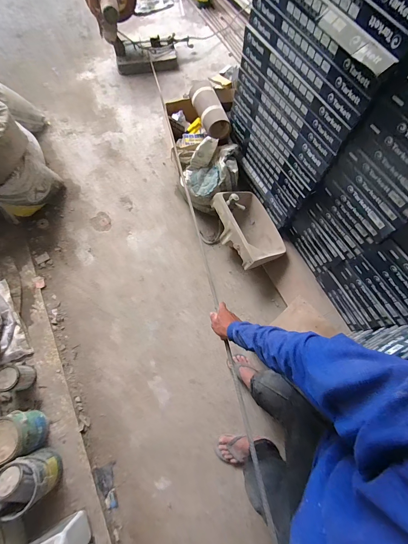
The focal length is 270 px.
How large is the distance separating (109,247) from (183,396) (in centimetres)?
90.2

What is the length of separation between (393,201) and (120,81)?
2.125 metres

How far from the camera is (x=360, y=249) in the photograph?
43.58 inches

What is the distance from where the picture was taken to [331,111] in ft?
2.961

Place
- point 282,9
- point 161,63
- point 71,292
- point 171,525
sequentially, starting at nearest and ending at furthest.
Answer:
point 282,9, point 171,525, point 71,292, point 161,63

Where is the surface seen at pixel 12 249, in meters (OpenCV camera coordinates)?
(-1.079, -0.126, 1.522)

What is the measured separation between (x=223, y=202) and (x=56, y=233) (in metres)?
1.003

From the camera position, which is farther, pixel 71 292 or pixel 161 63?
pixel 161 63

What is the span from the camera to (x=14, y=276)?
1457 millimetres

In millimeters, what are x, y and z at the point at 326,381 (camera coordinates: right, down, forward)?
(150, 135, 329)

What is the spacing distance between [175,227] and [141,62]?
146.0cm

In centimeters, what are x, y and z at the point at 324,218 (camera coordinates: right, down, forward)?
(54.6, -24.1, 121.3)

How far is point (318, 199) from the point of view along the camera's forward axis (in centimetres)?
118.2

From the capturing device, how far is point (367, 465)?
24.9 cm

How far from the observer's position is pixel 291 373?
18.24 inches

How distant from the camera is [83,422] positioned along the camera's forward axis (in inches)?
49.56

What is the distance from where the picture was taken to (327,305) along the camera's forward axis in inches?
57.92

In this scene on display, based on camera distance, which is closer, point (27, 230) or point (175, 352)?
point (175, 352)

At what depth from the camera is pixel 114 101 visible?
2.014 metres

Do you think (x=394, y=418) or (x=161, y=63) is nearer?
(x=394, y=418)

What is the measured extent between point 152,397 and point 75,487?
46.6cm

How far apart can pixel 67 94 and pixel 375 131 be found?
84.07 inches

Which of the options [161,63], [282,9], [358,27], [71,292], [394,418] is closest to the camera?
[394,418]
